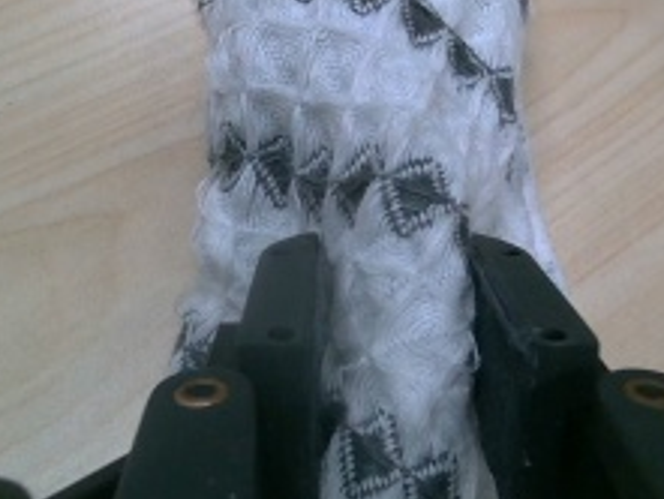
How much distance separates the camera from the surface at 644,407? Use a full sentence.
The surface at 644,407 appears at a camera distance of 3 in.
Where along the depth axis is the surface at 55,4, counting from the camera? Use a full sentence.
From the lens, the surface at 55,4 is about 6 in away.
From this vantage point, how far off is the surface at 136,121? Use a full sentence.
The camera is separated from the surface at 136,121 by 6 in.
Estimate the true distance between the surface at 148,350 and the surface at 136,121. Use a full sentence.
The surface at 136,121 lies at a distance from the surface at 148,350 of about 2 in.
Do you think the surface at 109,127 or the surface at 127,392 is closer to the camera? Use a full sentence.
Looking at the surface at 109,127 and the surface at 127,392, what sits nearer the lens is the surface at 127,392.
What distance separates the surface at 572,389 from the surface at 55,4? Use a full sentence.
The segment joining the surface at 572,389 and the surface at 55,4 has a length of 6 in.
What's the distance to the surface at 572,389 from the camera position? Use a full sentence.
The surface at 572,389 has a depth from the camera of 3 in.
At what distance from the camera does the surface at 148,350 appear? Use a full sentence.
In this image, the depth of the surface at 148,350 is roughly 5 in.
